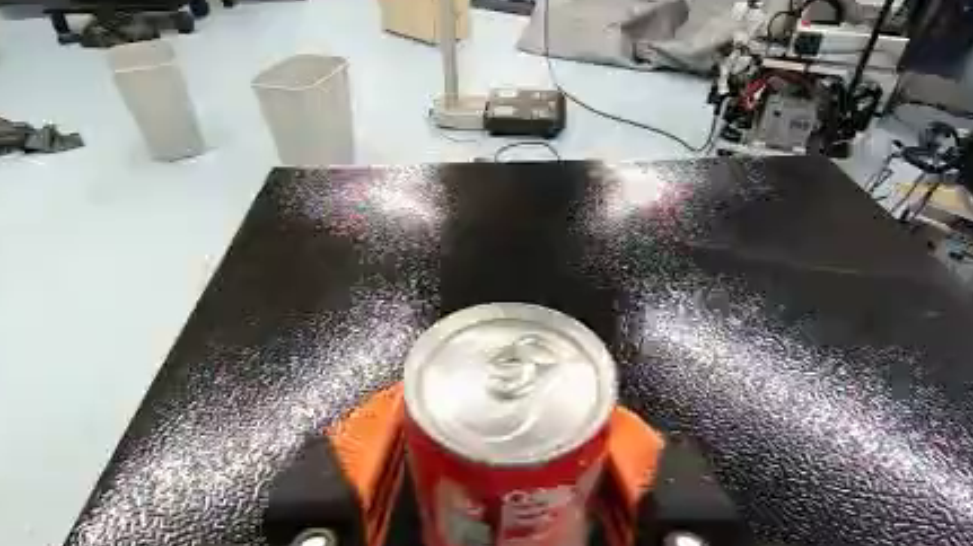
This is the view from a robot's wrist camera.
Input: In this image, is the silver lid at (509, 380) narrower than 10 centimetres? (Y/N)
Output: Y
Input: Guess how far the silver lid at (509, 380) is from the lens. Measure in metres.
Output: 0.146
